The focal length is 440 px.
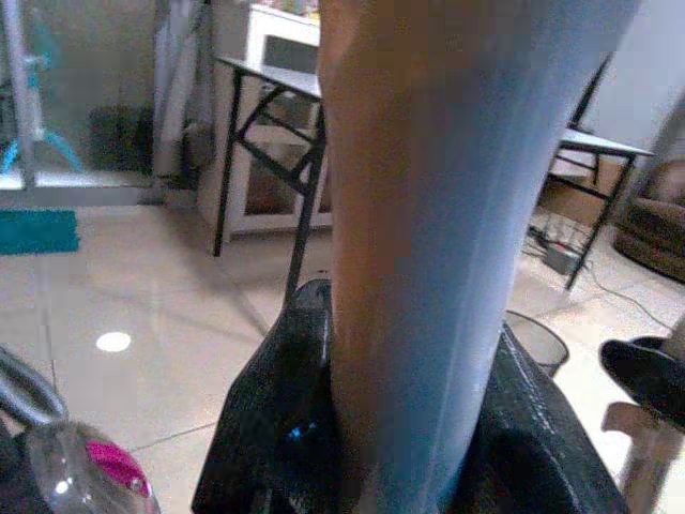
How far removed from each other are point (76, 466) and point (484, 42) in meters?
0.678

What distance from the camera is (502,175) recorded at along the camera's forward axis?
1.99 inches

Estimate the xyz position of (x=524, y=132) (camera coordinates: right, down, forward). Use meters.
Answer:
(0.020, -0.014, 0.048)

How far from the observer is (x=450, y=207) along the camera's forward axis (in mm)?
52

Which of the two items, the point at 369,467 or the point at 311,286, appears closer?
the point at 369,467

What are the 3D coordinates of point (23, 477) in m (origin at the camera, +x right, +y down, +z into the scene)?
(-0.373, 0.254, 0.502)

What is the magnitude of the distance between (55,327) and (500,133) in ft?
4.077

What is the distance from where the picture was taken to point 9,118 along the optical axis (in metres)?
1.383

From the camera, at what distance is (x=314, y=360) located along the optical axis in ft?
0.203

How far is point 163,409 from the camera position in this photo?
3.018 feet

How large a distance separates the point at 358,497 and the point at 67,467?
633mm

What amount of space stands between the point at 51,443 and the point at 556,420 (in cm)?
67.1

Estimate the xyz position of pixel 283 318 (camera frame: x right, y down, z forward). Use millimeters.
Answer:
(-11, 10, 73)

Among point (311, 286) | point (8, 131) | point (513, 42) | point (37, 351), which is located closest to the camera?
point (513, 42)

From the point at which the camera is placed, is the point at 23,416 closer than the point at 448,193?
No

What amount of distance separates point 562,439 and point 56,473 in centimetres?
64.6

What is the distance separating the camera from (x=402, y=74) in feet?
0.150

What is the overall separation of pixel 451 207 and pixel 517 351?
29 mm

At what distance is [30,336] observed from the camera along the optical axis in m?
1.004

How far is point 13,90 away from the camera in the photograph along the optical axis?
133.1 centimetres

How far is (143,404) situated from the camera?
920 millimetres

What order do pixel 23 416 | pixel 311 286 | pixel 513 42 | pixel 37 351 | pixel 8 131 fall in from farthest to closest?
pixel 8 131 → pixel 37 351 → pixel 23 416 → pixel 311 286 → pixel 513 42
